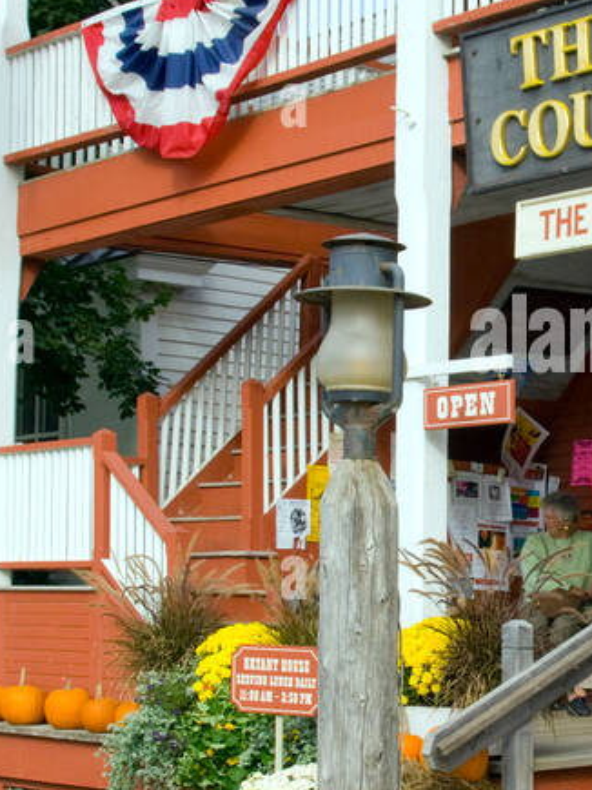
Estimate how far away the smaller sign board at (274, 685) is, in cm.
653.1
